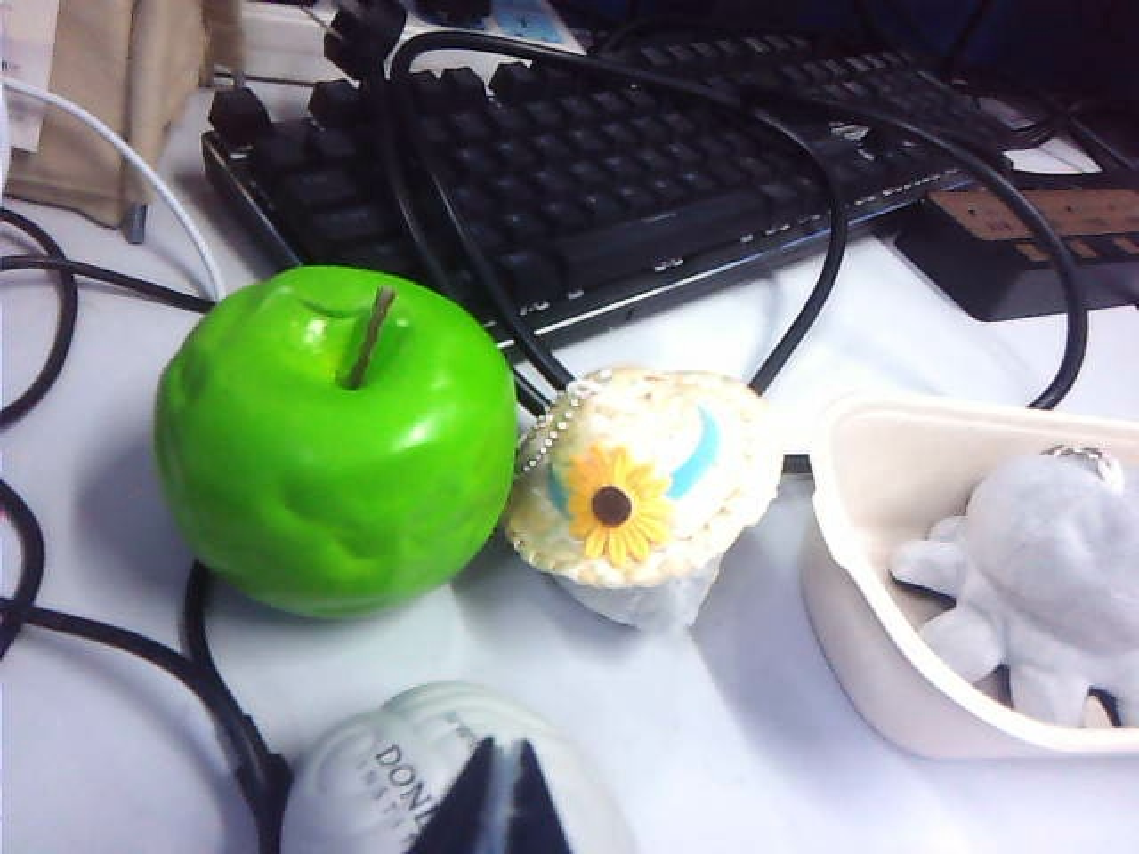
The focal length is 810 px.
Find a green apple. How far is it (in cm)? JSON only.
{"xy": [333, 499], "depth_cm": 15.9}
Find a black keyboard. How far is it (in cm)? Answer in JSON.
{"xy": [607, 196], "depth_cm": 32.1}
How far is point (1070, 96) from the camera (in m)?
0.696
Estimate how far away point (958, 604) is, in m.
0.242
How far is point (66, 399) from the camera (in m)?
0.231
